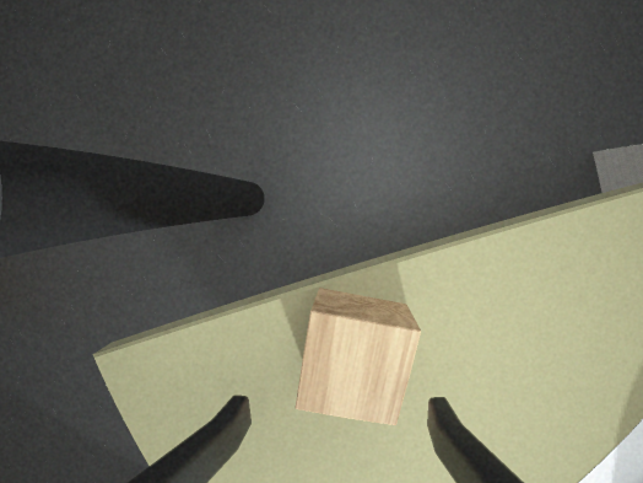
The move that takes the tool tip to the block, in its own frame, is 0.7 centimetres to the right, 0.9 centimetres up and 3.5 centimetres forward.
The move that takes the tool tip to point x=276, y=310, in its own frame, is 3.9 centimetres to the left, 1.7 centimetres up and 8.2 centimetres forward.
Horizontally, point x=459, y=380 is offset from the gripper to the right.
The gripper's remaining advance to be level with point x=459, y=380 is 8.6 centimetres.
